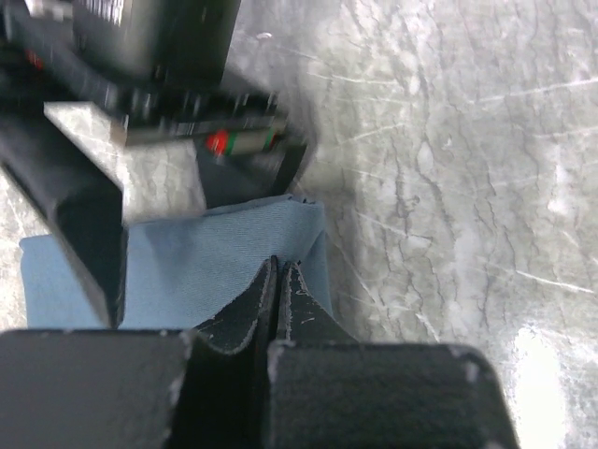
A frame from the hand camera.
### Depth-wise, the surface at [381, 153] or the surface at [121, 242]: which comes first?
The surface at [121, 242] is closest.

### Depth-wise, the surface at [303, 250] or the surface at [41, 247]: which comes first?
The surface at [303, 250] is closest.

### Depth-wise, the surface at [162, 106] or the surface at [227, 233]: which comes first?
The surface at [162, 106] is closest.

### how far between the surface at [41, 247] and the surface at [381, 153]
0.228 metres

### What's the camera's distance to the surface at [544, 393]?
About 0.164 metres from the camera.

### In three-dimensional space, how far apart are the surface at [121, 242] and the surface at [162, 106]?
Roughly 0.048 metres in a straight line.

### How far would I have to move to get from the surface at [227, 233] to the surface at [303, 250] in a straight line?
Just about 0.044 metres.

